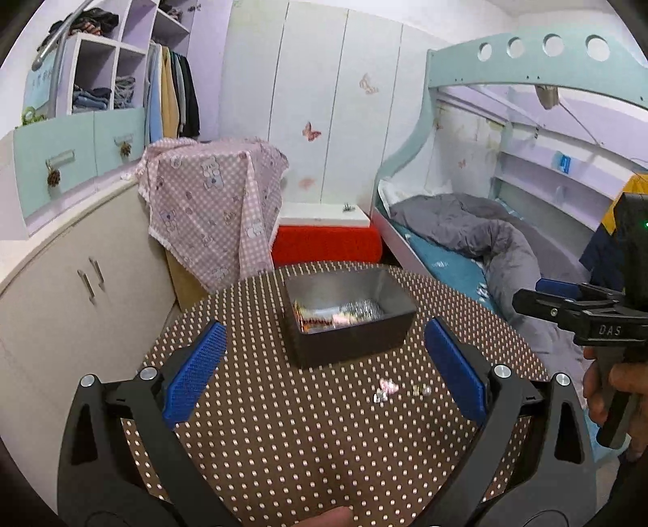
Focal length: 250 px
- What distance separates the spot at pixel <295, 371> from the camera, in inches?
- roughly 10.0 in
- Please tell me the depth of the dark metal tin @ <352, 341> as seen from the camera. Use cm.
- roughly 25.2 cm
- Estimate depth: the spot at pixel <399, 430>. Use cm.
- roughly 19.4 cm
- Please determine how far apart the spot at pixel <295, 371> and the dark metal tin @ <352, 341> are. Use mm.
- roughly 74 mm
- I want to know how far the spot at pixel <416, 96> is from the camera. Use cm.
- roughly 141.4 cm
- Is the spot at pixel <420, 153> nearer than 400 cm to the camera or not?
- yep
